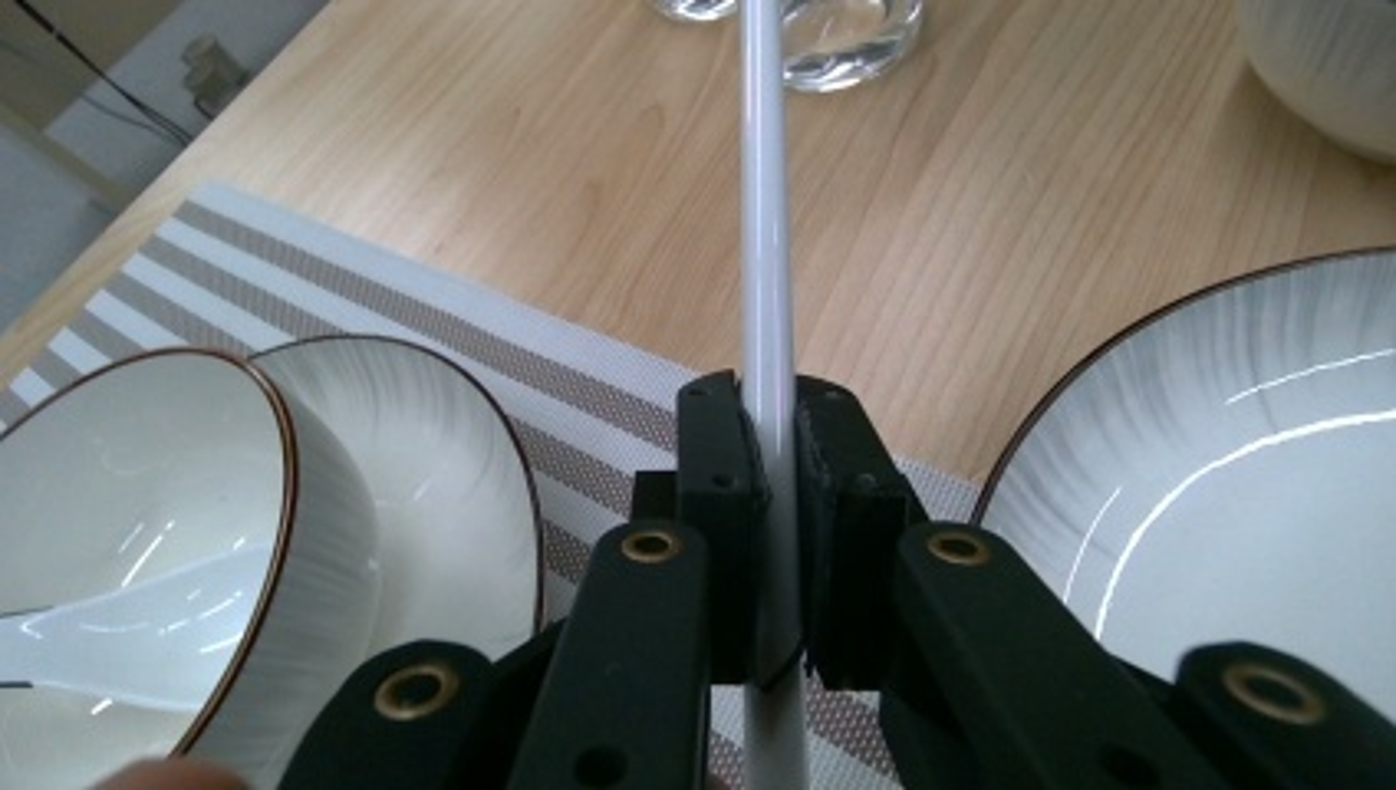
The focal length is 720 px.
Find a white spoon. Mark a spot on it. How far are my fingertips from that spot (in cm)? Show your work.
Where the fingertips would meet: at (762, 435), depth ≈ 11.2 cm
White spoon: at (133, 646), depth ≈ 17.4 cm
Ahead = object depth - fingertip depth = 17.4 - 11.2 = 6.2 cm
Right of the fingertips ≈ -14.8 cm
Down from the fingertips ≈ 5.6 cm
Straight-line distance = √(ahead² + right² + down²) = √(6.2² + (-14.8)² + 5.6²) = 17.0 cm
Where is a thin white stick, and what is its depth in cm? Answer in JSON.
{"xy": [772, 380], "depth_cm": 8.7}
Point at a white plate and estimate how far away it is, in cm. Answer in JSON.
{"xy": [1190, 498], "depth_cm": 15.2}
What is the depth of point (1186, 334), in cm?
14.7
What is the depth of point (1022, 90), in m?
0.235
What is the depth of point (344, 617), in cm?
15.5
